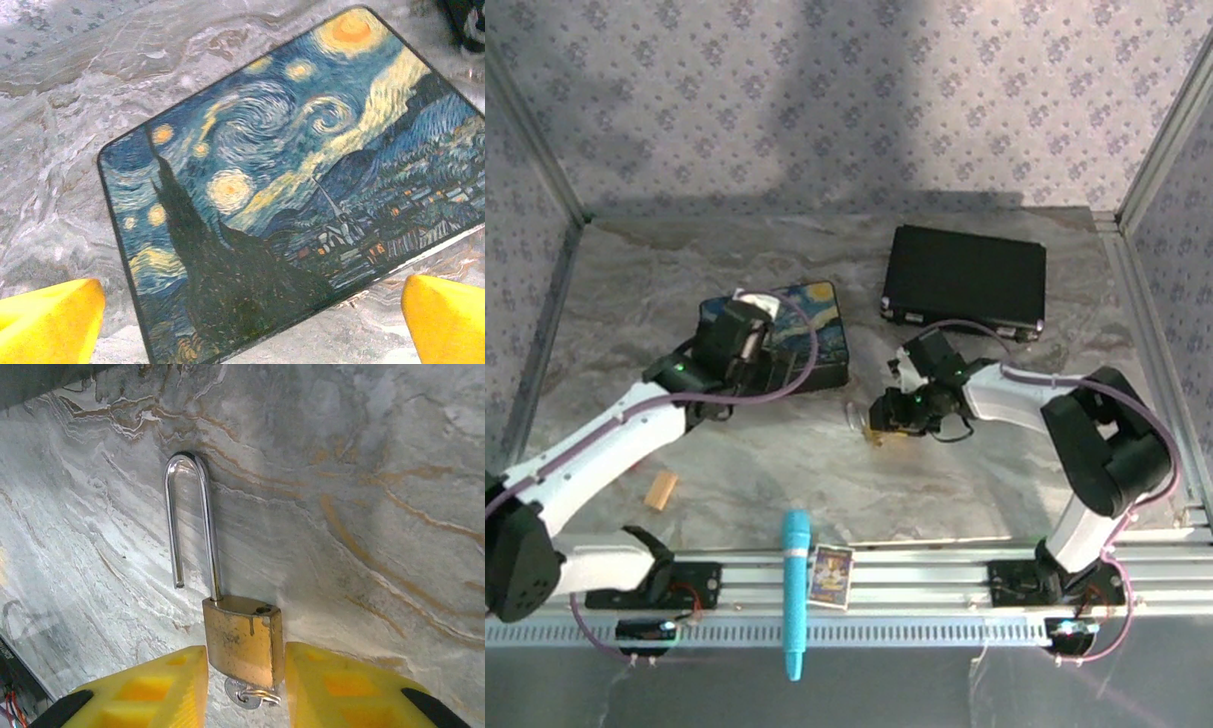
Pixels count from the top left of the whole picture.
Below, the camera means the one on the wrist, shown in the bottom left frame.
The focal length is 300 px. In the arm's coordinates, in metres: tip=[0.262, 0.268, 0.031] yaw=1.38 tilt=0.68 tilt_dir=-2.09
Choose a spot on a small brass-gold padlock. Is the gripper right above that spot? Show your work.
Small brass-gold padlock: at (242, 637)
Going straight down, the gripper lands at: (256, 650)
Gap right in the image ≈ -0.006 m
Gap up in the image ≈ 0.003 m
Image right, in the arm's axes = (cos(yaw), sin(yaw)) = (cos(1.38), sin(1.38)) = (0.190, 0.982)
Image up, in the arm's axes = (-sin(yaw), cos(yaw)) = (-0.982, 0.190)
Move = gap right × image right + gap up × image up = -0.006 × (0.190, 0.982) + 0.003 × (-0.982, 0.190) = (-0.004, -0.005) m
Target = tip + move = (0.262, 0.268) + (-0.004, -0.005) = (0.258, 0.263) m
Distance to move = √((-0.004)² + (-0.005)²) = 0.006 m
Lined up (within 0.02 m)? 0.006 < 0.02, so yes
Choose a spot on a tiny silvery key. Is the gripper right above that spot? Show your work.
Tiny silvery key: at (241, 695)
Going straight down, the gripper lands at: (256, 650)
Gap right in the image ≈ -0.014 m
Gap up in the image ≈ -0.029 m
Image right, in the arm's axes = (cos(yaw), sin(yaw)) = (cos(1.38), sin(1.38)) = (0.190, 0.982)
Image up, in the arm's axes = (-sin(yaw), cos(yaw)) = (-0.982, 0.190)
Move = gap right × image right + gap up × image up = -0.014 × (0.190, 0.982) + (-0.029) × (-0.982, 0.190) = (0.026, -0.019) m
Target = tip + move = (0.262, 0.268) + (0.026, -0.019) = (0.288, 0.249) m
Distance to move = √(0.026² + (-0.019)²) = 0.032 m
Lined up (within 0.02 m)? 0.032 ≥ 0.02, so no
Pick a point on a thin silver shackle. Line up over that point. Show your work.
Thin silver shackle: at (207, 508)
Going straight down, the gripper lands at: (256, 650)
Gap right in the image ≈ -0.026 m
Gap up in the image ≈ 0.045 m
Image right, in the arm's axes = (cos(yaw), sin(yaw)) = (cos(1.38), sin(1.38)) = (0.190, 0.982)
Image up, in the arm's axes = (-sin(yaw), cos(yaw)) = (-0.982, 0.190)
Move = gap right × image right + gap up × image up = -0.026 × (0.190, 0.982) + 0.045 × (-0.982, 0.190) = (-0.049, -0.017) m
Target = tip + move = (0.262, 0.268) + (-0.049, -0.017) = (0.213, 0.251) m
Distance to move = √((-0.049)² + (-0.017)²) = 0.052 m
Already lined up (within 0.02 m)? 0.052 ≥ 0.02, so no
